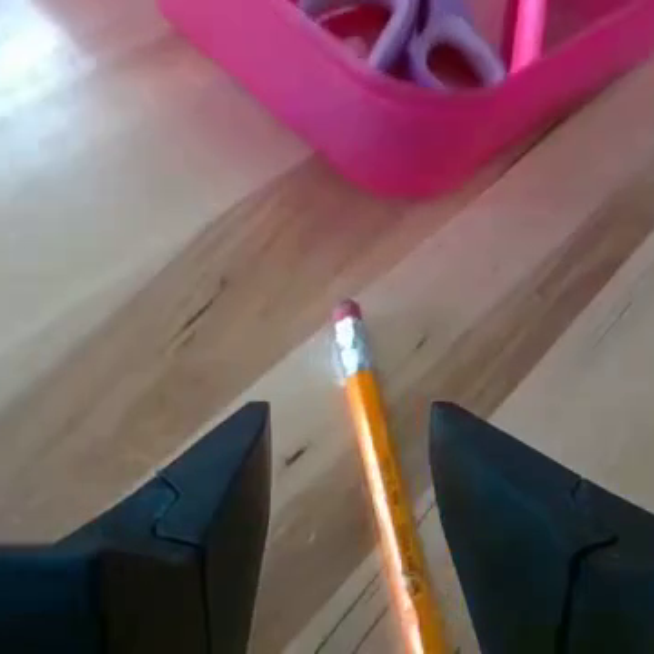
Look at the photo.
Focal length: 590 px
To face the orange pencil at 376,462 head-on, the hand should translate 0.6 centimeters right and 1.5 centimeters down.
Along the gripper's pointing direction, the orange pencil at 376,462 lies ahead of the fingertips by 1.5 centimeters.
